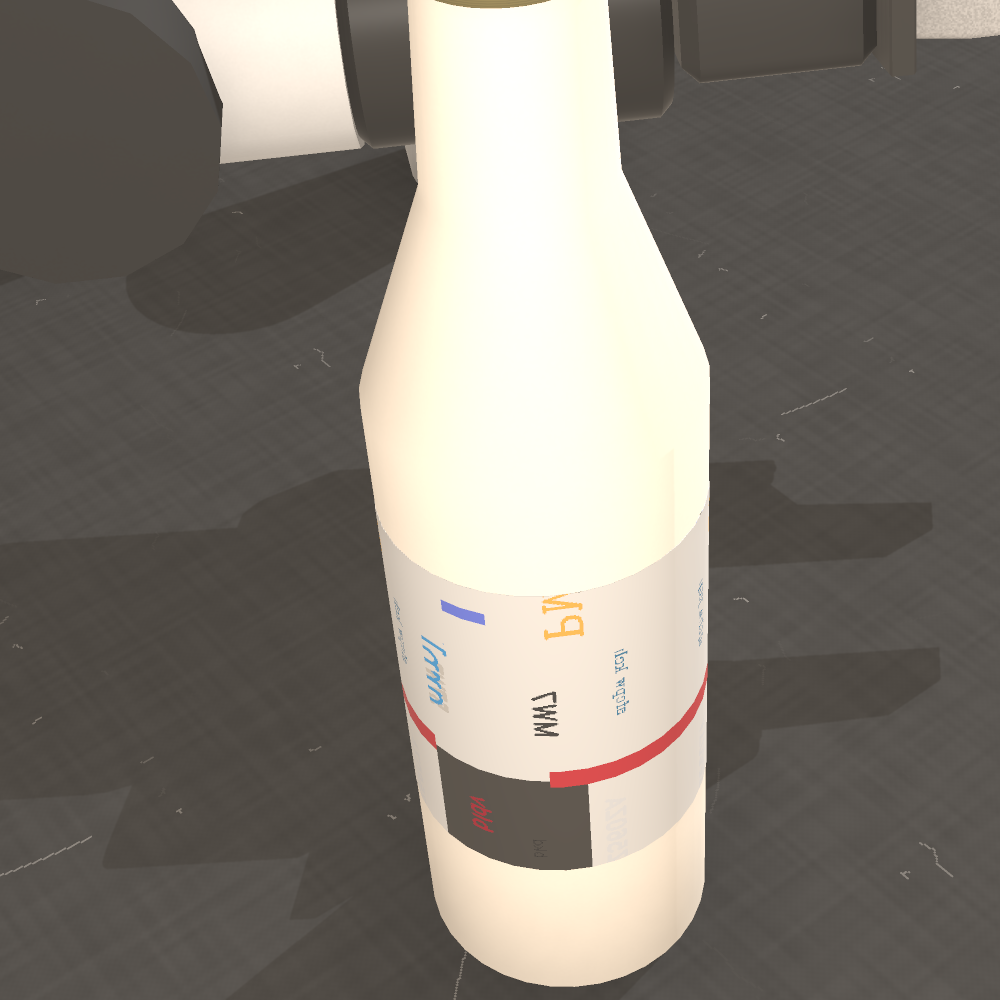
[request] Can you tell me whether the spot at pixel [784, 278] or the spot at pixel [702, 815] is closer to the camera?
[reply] spot at pixel [702, 815]
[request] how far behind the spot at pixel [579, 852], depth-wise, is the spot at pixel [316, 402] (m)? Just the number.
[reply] 0.18
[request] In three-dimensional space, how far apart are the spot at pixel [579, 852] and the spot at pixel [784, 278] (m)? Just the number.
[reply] 0.26
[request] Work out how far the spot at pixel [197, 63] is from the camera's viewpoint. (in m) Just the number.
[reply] 0.43
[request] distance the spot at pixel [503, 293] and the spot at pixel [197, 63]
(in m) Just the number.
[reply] 0.18
